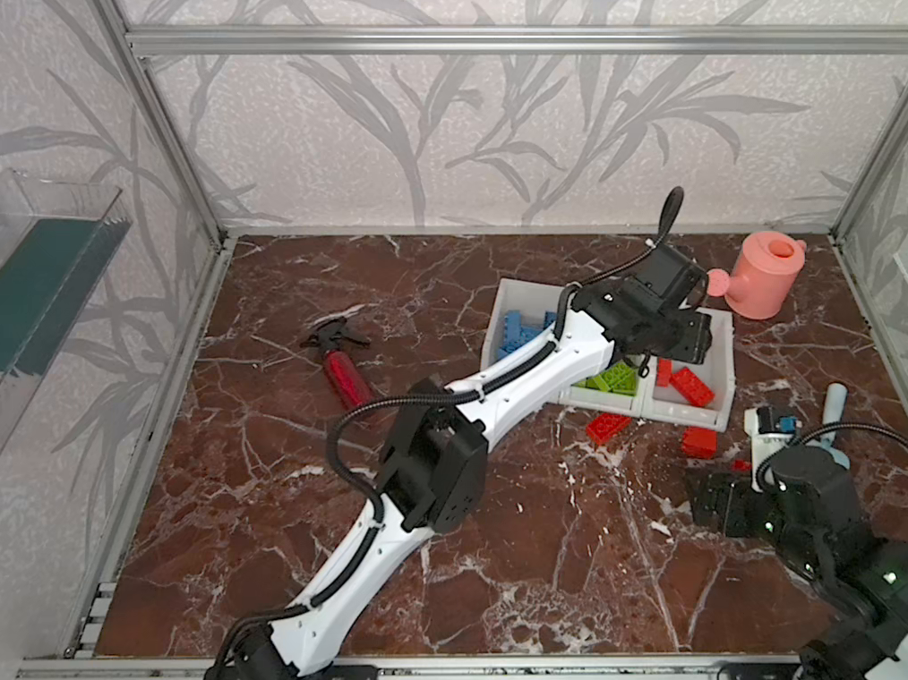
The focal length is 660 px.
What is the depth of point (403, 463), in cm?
62.7
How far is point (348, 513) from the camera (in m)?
0.894
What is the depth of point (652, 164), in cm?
116.7
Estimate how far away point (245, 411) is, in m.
0.995
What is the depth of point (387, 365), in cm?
104.8
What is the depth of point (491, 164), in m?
1.163
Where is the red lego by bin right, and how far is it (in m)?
(603, 426), 0.957 m
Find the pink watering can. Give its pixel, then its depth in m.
(766, 267), 1.024 m
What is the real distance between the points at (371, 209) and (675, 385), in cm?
63.8
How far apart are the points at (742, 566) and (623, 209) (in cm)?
64.7
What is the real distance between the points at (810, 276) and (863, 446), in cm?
33.0
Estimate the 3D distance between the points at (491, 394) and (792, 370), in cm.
64.1
